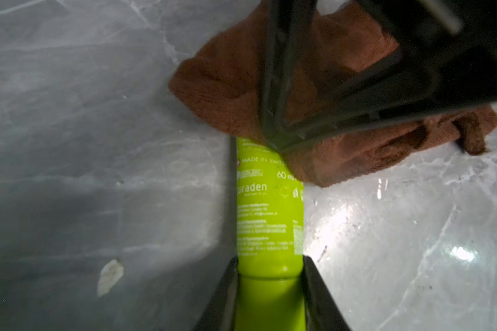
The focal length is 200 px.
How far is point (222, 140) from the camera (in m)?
0.110
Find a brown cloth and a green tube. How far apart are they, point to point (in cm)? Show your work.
Brown cloth: pixel (216, 81), depth ≈ 9.3 cm
Green tube: pixel (269, 189), depth ≈ 9.0 cm
Gap in the image plane ≈ 5.3 cm
Depth gap = 9.3 - 9.0 = 0.3 cm
Distance = sqrt(gap in the image plane^2 + depth gap^2) = sqrt(5.3^2 + 0.3^2) = 5.3 cm
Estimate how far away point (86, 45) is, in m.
0.105
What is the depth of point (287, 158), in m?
0.096
